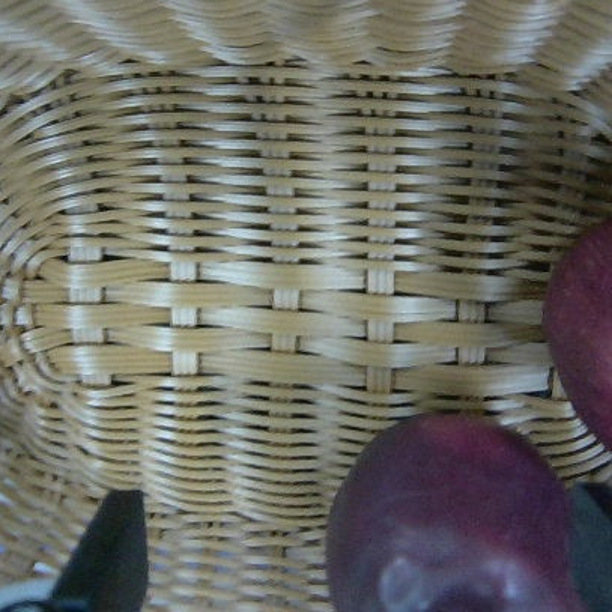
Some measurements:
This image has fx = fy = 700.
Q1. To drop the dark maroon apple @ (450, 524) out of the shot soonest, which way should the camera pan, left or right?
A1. left

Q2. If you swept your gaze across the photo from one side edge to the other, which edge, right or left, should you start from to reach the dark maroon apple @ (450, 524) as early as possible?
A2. right

